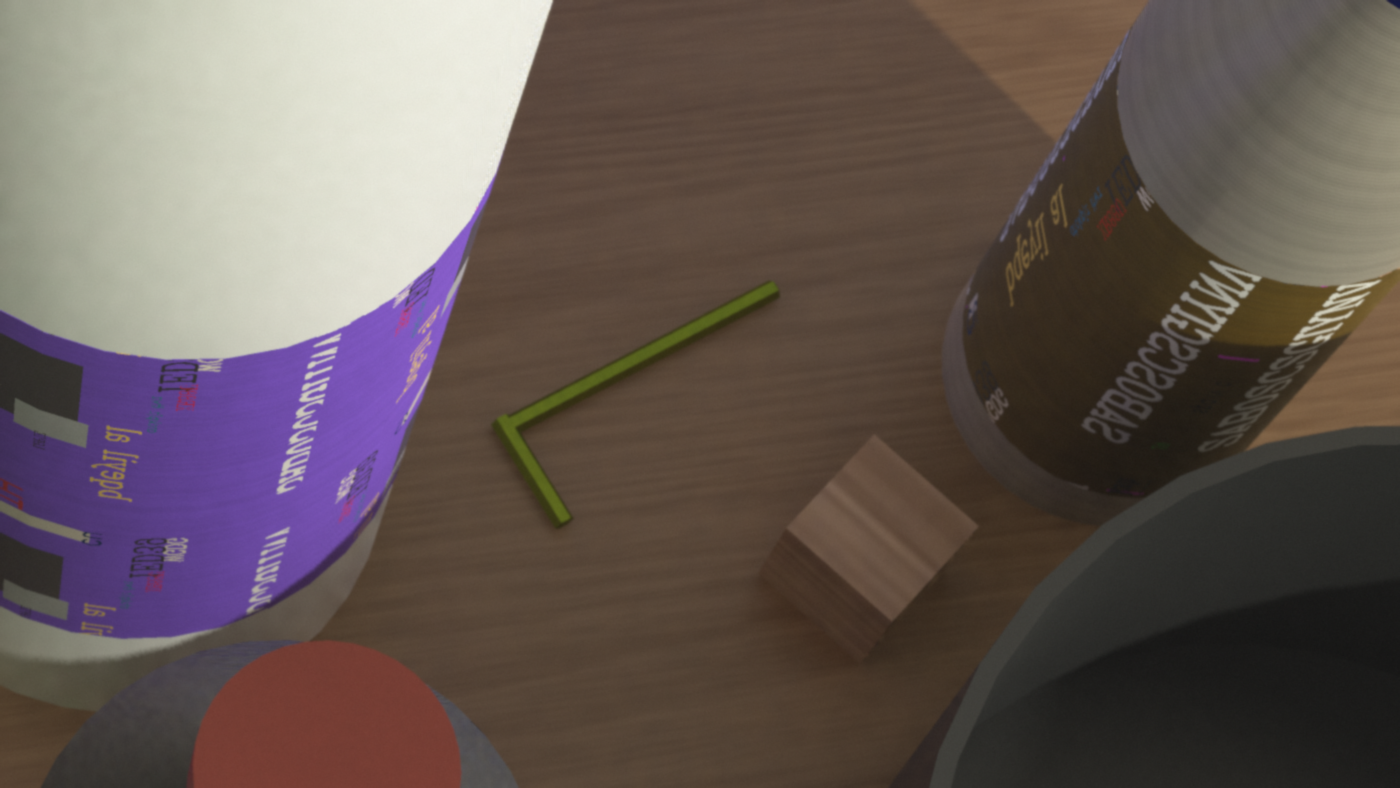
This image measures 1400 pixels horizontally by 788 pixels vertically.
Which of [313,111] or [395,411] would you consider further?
[395,411]

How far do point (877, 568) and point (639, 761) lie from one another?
0.167 feet

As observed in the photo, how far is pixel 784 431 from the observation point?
66.0 cm

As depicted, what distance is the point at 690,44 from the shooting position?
684 millimetres

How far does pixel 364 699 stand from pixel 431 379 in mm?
225

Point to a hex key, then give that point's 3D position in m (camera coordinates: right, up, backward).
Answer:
[604, 380], at (-0.016, 0.002, -0.654)

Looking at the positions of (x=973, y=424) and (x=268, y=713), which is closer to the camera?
(x=268, y=713)

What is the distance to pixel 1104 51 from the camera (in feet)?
2.296

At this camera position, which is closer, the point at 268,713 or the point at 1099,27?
the point at 268,713

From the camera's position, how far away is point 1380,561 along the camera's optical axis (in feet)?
2.024

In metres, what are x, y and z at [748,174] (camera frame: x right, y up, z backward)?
(0.009, 0.039, -0.677)

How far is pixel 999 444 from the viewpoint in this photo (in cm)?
65.5

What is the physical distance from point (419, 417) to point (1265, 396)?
143mm

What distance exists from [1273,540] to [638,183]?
5.34 inches

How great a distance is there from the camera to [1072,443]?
2.090 ft

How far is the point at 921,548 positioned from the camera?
0.632 m

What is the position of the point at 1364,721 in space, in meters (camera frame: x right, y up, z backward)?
(0.114, -0.056, -0.654)

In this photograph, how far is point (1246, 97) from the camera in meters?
0.541
